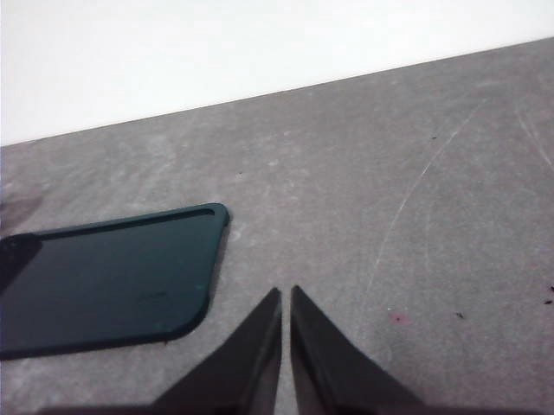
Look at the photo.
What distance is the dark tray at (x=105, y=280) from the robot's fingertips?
Close to 269 millimeters.

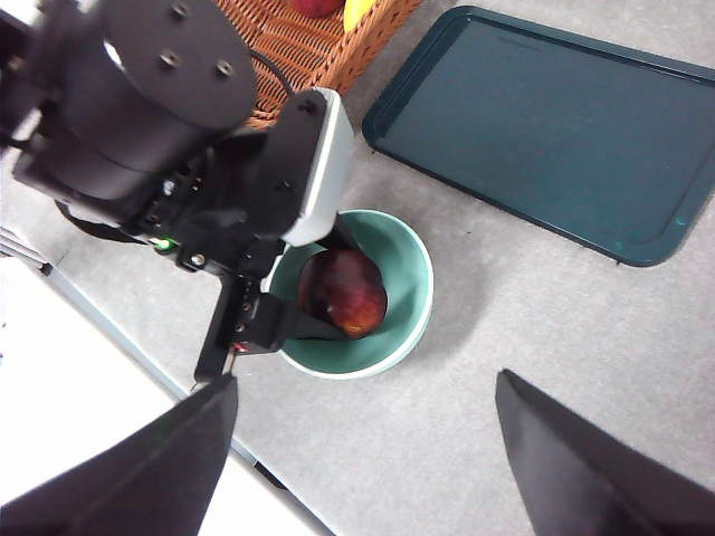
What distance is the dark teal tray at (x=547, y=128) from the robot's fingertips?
Close to 333 millimeters.

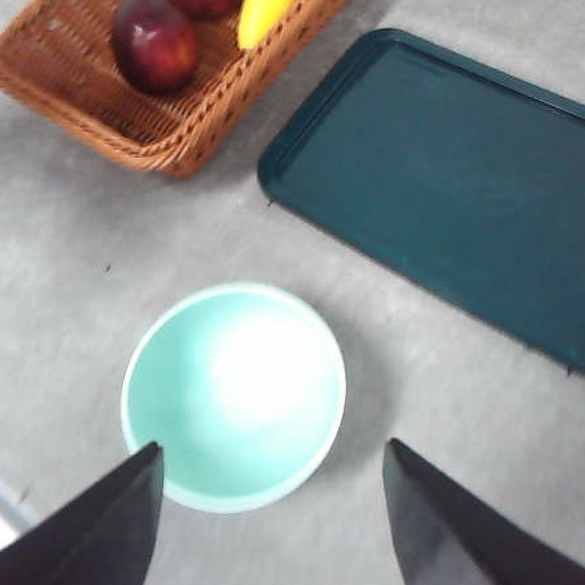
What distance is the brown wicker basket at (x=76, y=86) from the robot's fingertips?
Close to 442 millimeters.

